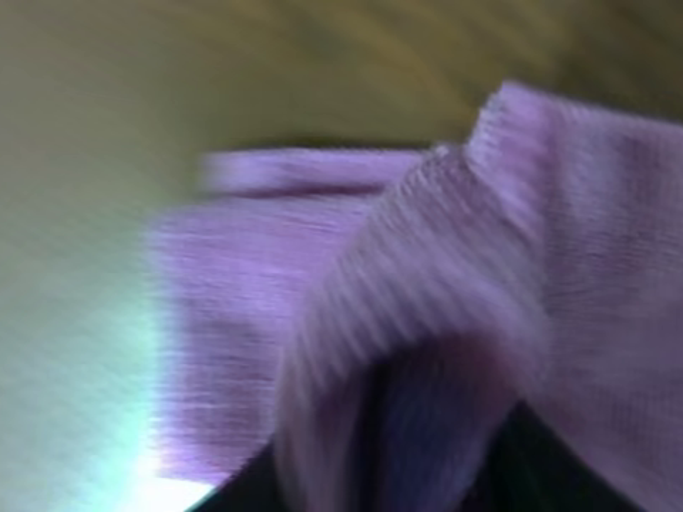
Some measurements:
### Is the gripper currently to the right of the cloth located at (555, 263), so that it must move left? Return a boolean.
False

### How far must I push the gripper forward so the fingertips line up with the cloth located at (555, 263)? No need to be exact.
About 5 cm.

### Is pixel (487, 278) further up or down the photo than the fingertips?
Up.

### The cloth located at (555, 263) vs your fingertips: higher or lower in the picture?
Higher.

